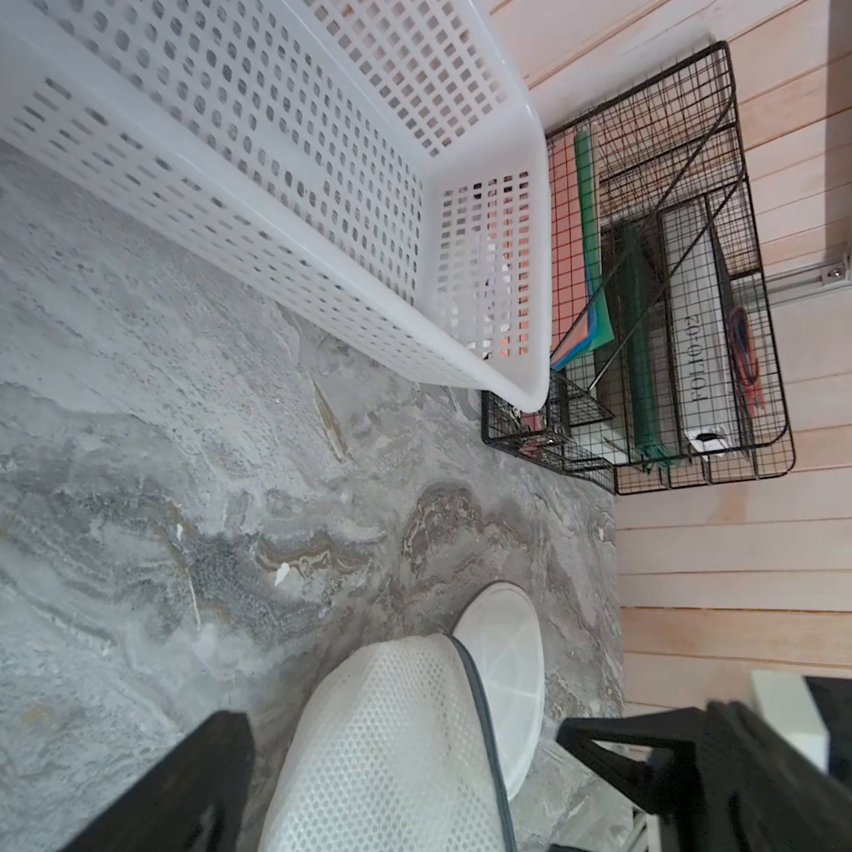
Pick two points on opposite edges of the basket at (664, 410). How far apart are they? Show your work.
Real span ≈ 51.6 cm
Edges: (584, 114), (646, 491)
Span in the image = sqrt((646 - 584)^2 + (491 - 114)^2) = 382 px
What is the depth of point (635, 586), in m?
0.81
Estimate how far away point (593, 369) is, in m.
0.63
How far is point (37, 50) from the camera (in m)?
0.13
